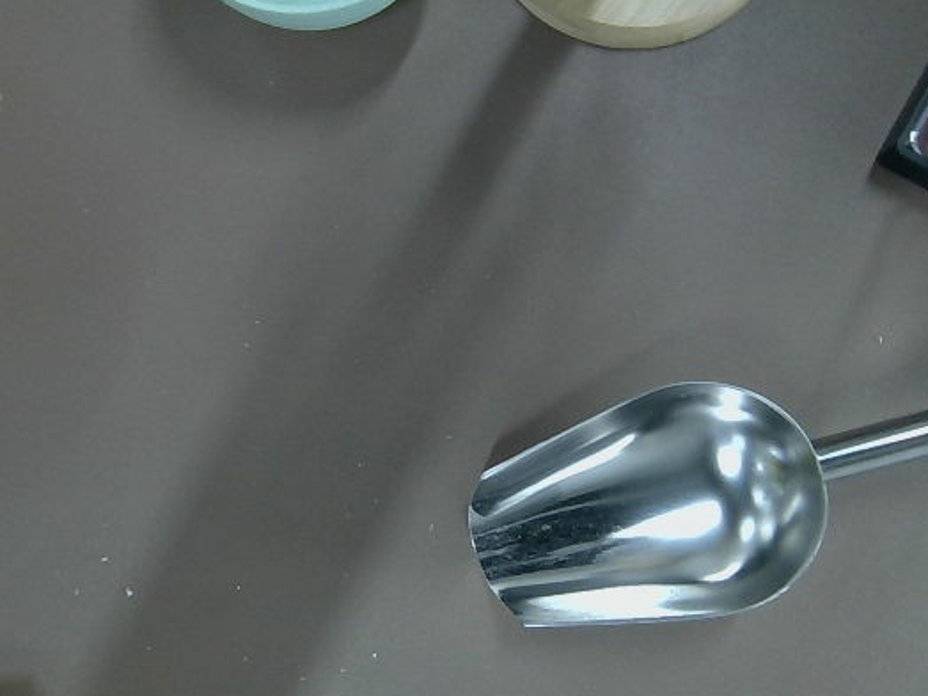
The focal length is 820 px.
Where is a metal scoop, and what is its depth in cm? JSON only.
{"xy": [676, 505], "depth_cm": 35.2}
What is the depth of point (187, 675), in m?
0.378
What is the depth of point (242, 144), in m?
0.393
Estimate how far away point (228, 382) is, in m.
0.386
